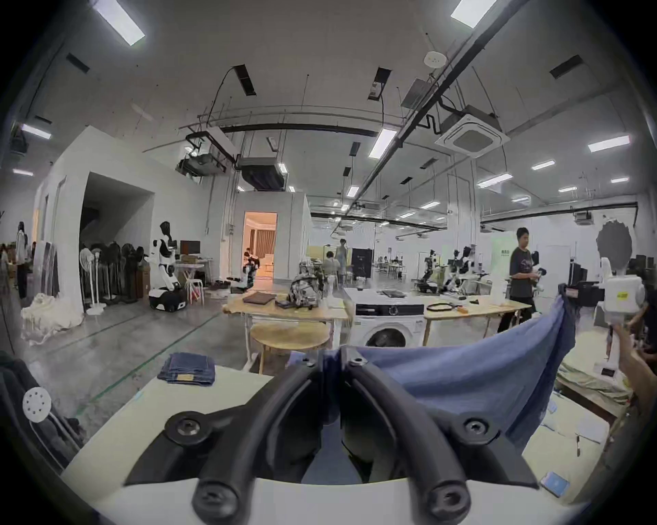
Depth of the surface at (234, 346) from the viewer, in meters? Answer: 2.060
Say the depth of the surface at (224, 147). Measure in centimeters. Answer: 346.1
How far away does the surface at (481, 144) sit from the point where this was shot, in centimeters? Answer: 226.7
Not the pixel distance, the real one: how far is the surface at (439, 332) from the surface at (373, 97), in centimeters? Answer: 571.4
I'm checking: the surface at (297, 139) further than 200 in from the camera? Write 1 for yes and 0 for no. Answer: 1
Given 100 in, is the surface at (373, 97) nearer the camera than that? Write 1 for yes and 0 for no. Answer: 0
